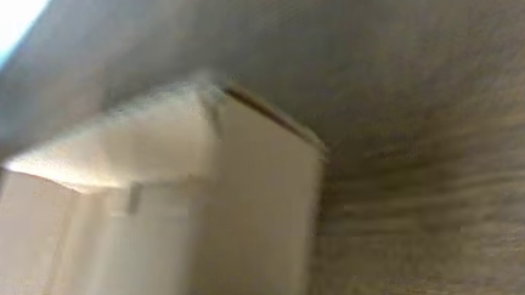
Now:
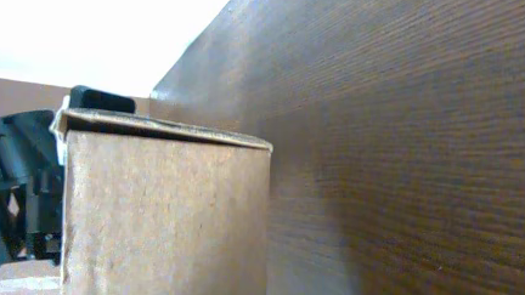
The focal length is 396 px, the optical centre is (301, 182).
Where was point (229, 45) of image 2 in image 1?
[54, 54]
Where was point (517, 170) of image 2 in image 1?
[337, 102]
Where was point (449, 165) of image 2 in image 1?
[287, 114]
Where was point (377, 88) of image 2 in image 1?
[214, 62]
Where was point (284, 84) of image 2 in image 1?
[124, 80]
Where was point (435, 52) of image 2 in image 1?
[257, 20]
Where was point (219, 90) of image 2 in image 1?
[51, 104]
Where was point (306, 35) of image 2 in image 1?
[138, 28]
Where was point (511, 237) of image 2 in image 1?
[343, 157]
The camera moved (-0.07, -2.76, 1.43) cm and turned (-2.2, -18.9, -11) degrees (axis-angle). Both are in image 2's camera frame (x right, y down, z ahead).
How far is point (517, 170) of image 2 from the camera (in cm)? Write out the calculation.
Match in image 1: (337, 102)
Lens distortion: small
Corrected for the turn = (337, 102) rotated by (2.2, 18.9, 11) degrees = (497, 100)
Shift in y = 100 - 170 = -70 px
Pixels from centre = 100 - 182 = -82 px
Depth = (focal length * move down - pixels from centre * move ahead) / shift = (396 * (-2.76) - (-82) * 1.43) / (-70) = (-1092.96 - (-117.26)) / (-70) = -975.7 / (-70) = 13.9 cm
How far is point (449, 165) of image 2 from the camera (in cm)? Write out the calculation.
Match in image 1: (287, 114)
Lens distortion: small
Corrected for the turn = (287, 114) rotated by (2.2, 18.9, 11) degrees = (437, 106)
Shift in y = 106 - 165 = -59 px
Pixels from centre = 106 - 182 = -76 px
Depth = (focal length * move down - pixels from centre * move ahead) / shift = (396 * (-2.76) - (-76) * 1.43) / (-59) = (-1092.96 - (-108.68)) / (-59) = -984.28 / (-59) = 16.7 cm
